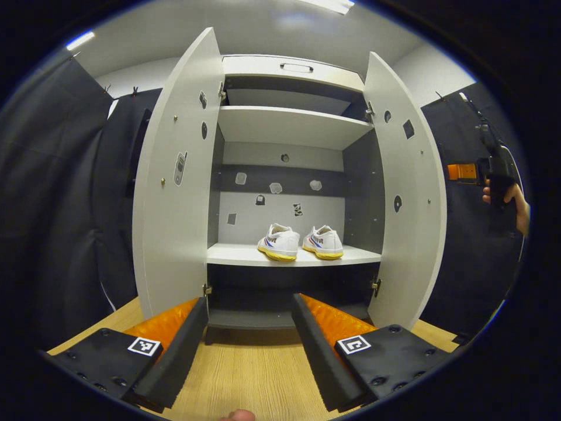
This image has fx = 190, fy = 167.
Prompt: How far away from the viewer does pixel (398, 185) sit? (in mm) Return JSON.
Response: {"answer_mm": 416}

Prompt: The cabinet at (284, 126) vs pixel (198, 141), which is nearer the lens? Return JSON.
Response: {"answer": "pixel (198, 141)"}

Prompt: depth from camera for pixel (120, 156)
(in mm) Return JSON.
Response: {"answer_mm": 691}

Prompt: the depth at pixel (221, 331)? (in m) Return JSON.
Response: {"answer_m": 0.490}

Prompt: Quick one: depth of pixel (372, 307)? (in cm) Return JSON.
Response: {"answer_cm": 44.7}

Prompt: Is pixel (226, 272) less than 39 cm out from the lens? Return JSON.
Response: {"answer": false}

